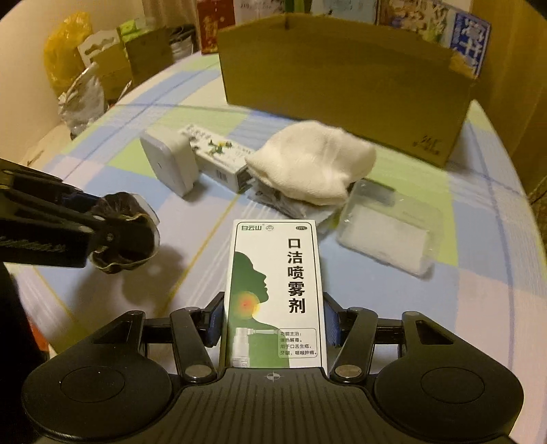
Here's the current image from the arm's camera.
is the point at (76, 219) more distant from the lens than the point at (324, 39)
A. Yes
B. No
B

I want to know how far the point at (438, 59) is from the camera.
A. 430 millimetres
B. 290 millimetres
B

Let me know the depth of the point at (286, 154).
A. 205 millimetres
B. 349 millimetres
A

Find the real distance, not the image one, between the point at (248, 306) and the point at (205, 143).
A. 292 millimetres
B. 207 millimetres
B

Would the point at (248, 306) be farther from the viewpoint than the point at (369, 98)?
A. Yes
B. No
B

